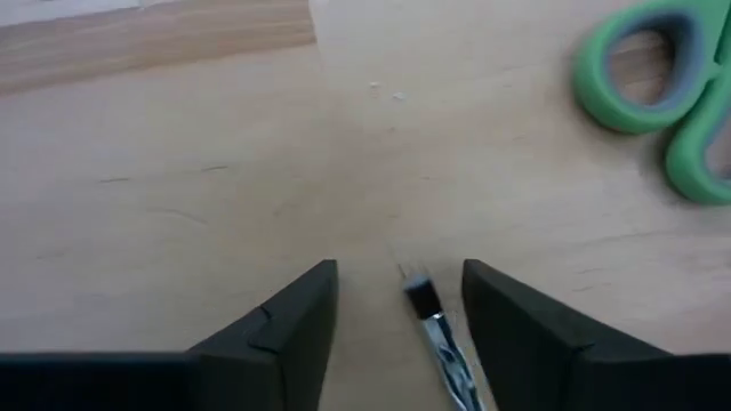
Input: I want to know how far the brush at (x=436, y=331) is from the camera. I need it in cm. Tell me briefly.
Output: Its depth is about 11.0 cm.
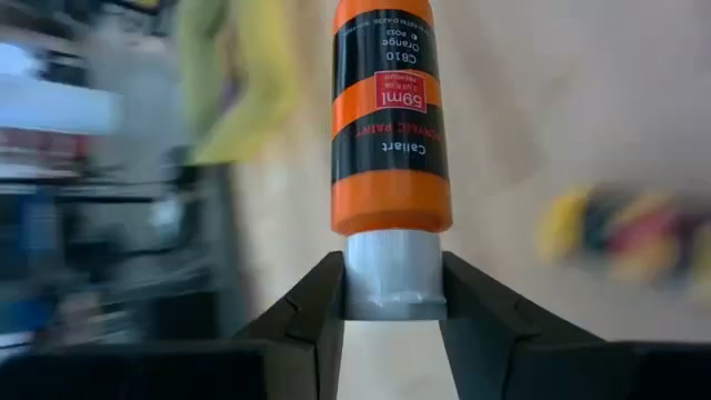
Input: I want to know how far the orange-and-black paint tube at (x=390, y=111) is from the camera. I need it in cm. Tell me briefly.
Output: Its depth is about 9.5 cm.
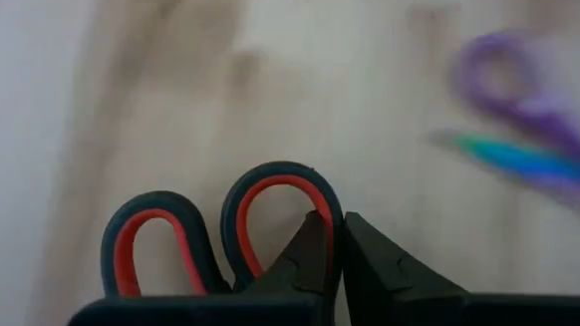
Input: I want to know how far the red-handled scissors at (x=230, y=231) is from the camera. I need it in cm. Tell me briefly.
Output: Its depth is about 10.3 cm.
